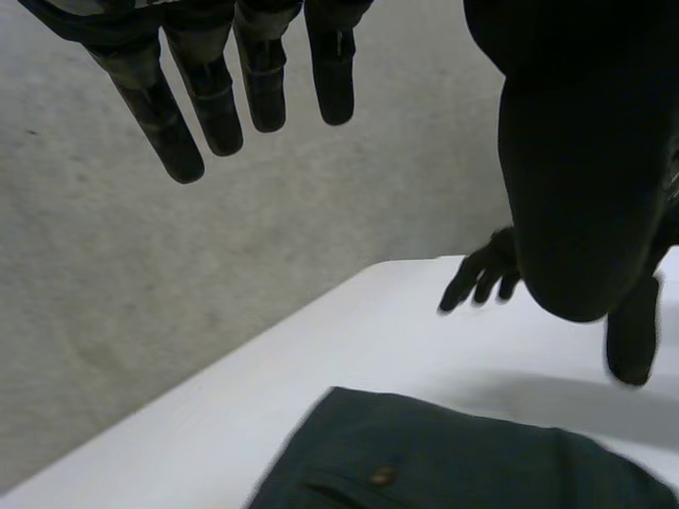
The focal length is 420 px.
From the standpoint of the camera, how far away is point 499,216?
1.499m

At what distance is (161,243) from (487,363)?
520 mm

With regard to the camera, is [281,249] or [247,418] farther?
[281,249]

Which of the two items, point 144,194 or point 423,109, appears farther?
point 423,109

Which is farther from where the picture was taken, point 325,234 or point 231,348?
point 325,234

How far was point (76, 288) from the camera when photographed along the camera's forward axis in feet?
1.936

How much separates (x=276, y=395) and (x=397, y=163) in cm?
74.4

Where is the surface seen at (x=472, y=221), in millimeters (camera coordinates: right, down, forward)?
(433, -122, 1366)

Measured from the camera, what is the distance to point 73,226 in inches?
23.20

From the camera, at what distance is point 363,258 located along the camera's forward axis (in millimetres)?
1001

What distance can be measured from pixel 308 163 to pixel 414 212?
0.382 m

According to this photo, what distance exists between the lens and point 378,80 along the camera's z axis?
106.0cm

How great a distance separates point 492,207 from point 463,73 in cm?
46.1

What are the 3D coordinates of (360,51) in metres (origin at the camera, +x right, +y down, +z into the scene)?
(0.048, -0.509, 1.019)

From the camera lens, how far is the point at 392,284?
32.48 inches

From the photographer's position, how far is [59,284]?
0.576m

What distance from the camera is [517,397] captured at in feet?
1.312
